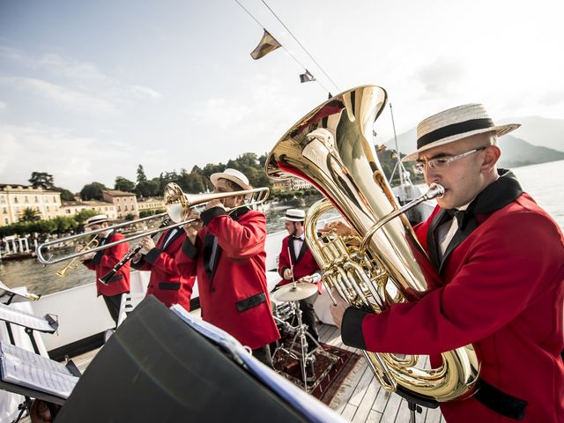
From the viewpoint of this photo, the straw boater hat at x=455, y=127 is 79.5 centimeters away.
From the lens, the drum stand at x=303, y=349 is about 187.6 centimeters away.
The eyeglasses at x=443, y=160 lie at roughly 81.6 centimeters from the camera.
From the straw boater hat at x=455, y=127 to the eyeglasses at x=443, y=160 it is 8.7 centimeters.
From where the picture was taken, the brass trombone at x=173, y=212 is about 144.7 centimeters away.
In the depth comparison of pixel x=350, y=263 and the man playing trombone at x=231, y=266, the closer one is pixel x=350, y=263.
The photo places pixel x=530, y=258 at a depth of 64.8 centimeters.
Pixel x=326, y=150 lies at roughly 95.5 centimeters from the camera.
